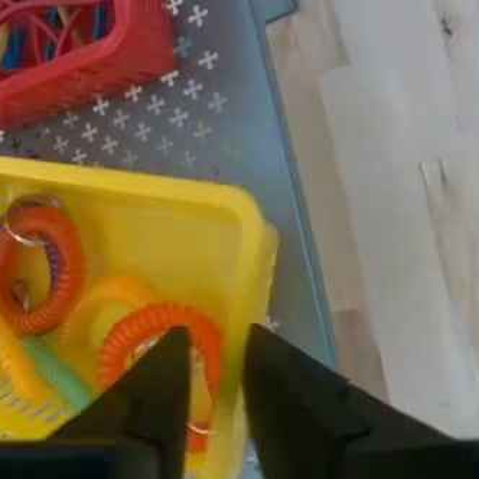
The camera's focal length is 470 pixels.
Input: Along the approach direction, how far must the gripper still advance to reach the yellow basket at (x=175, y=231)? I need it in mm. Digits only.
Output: 56
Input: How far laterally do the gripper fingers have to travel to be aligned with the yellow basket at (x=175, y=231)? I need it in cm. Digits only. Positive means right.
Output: -1.1
